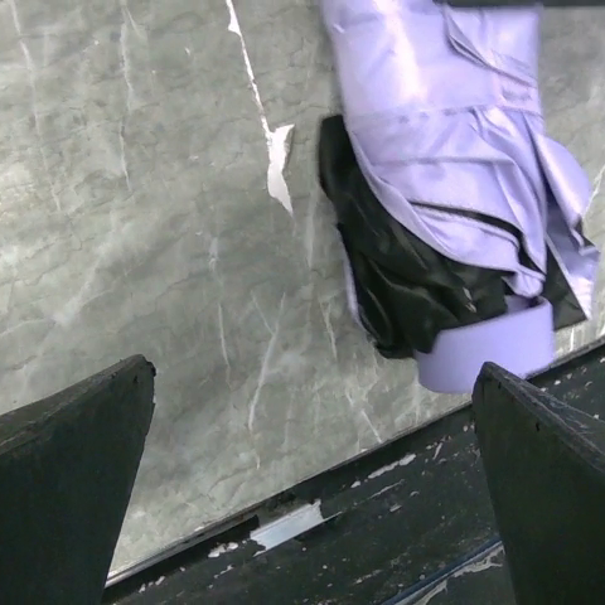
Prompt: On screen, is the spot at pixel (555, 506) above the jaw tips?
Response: No.

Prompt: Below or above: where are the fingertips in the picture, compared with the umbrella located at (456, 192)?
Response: Below.

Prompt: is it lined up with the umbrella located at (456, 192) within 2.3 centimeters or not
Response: No.

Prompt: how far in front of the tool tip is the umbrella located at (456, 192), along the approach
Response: About 5.3 centimeters.

